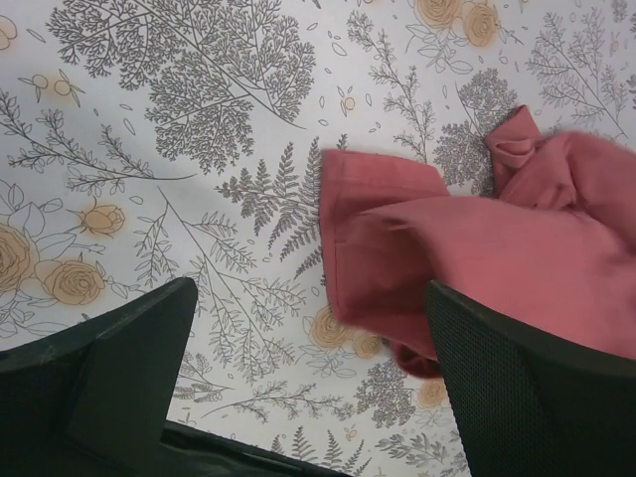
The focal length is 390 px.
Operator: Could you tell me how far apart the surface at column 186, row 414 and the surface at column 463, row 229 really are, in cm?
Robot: Estimated: 22.2 cm.
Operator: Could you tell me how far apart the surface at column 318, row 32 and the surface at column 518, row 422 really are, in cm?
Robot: Estimated: 21.9 cm.
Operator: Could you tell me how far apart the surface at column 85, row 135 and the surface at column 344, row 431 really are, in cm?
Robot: Estimated: 29.7 cm.
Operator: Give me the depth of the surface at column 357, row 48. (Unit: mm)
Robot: Looks like 238 mm.
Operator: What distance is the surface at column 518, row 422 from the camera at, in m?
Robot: About 0.083 m from the camera.
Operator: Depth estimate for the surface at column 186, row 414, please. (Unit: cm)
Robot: Depth: 26.8 cm.
